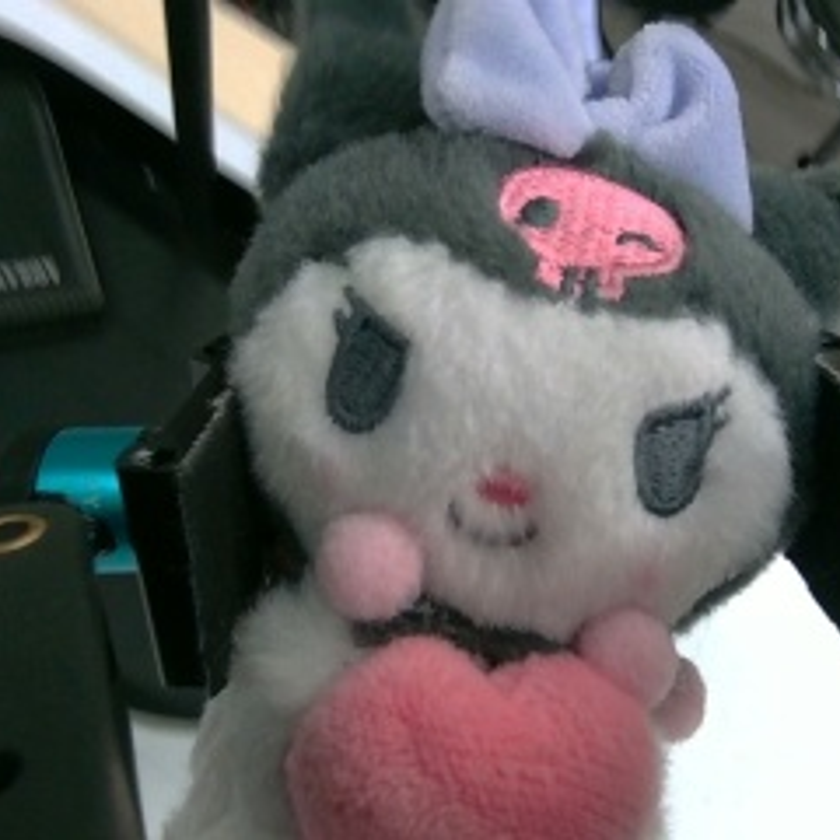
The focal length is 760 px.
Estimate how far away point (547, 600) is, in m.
0.077
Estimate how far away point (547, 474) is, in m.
0.074
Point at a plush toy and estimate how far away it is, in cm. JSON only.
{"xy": [526, 323], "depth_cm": 7.6}
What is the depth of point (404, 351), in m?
0.076
